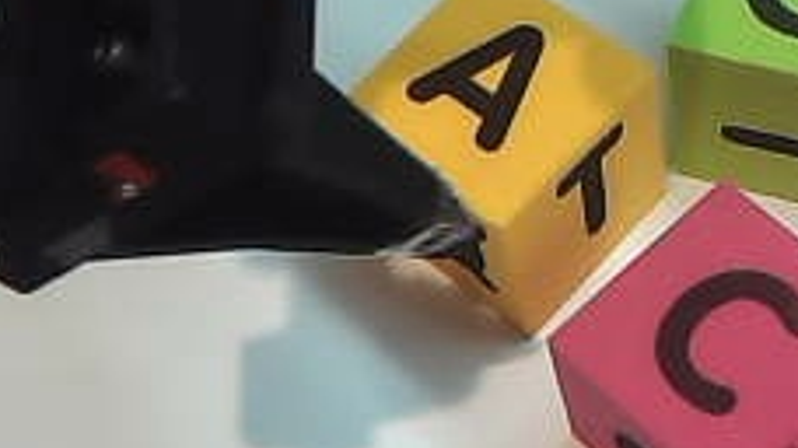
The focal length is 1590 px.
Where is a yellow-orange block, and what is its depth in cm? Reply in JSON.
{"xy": [523, 99], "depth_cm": 33.9}
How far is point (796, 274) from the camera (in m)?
0.315
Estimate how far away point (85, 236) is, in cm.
22.3
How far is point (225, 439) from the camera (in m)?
0.377
